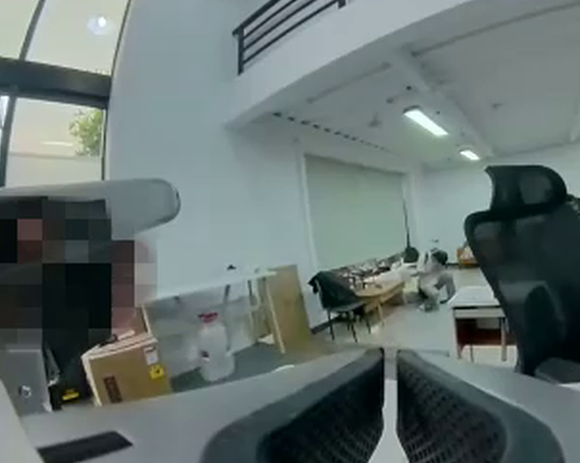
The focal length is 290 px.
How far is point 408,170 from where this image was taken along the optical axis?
17.579 ft

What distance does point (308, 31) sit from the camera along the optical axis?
2.123m

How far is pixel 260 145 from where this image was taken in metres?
3.392

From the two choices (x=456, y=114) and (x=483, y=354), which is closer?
(x=483, y=354)

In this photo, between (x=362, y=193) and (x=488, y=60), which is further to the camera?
(x=362, y=193)

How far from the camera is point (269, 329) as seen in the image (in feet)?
9.673

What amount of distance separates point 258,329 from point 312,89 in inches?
89.69

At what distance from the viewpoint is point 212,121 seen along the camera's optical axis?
3019 millimetres

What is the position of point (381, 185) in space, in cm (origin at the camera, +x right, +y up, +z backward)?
(161.5, 84.2, -503.3)

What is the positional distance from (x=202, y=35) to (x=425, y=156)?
4401 millimetres

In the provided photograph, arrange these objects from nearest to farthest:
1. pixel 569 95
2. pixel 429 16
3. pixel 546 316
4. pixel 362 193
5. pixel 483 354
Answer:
pixel 546 316 → pixel 429 16 → pixel 483 354 → pixel 569 95 → pixel 362 193

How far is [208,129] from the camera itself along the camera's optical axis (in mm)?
2985

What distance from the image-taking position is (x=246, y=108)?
2.806 meters

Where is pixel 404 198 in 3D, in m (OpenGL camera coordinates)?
(2.201, 0.642, -5.349)

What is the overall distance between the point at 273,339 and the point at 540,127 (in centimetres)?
505.0

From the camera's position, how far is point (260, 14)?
2820 millimetres

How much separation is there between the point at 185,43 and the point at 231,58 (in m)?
0.559

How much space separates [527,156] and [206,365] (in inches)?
249.86

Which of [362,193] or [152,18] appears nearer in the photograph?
[152,18]

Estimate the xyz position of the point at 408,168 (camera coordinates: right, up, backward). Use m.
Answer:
(2.307, 1.286, -5.373)

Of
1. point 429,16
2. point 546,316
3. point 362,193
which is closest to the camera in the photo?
point 546,316

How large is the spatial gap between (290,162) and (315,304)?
1.804 meters

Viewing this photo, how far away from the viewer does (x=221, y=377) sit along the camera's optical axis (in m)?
2.252
